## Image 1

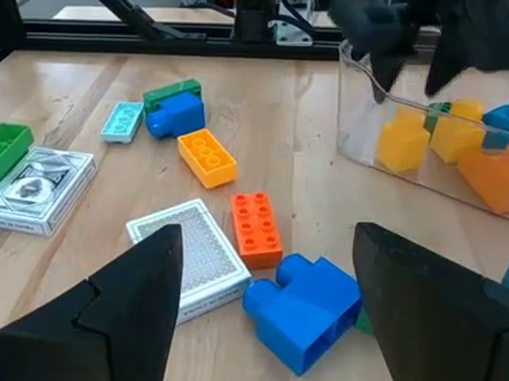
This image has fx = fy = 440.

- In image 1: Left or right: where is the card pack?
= left
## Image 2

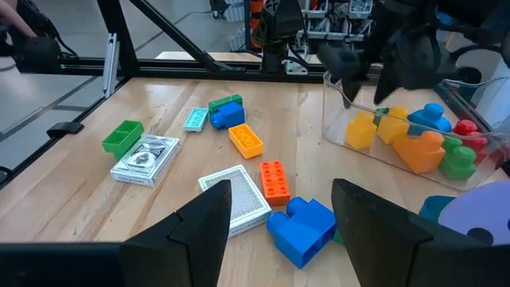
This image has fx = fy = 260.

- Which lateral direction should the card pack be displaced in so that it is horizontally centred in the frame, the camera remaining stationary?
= right
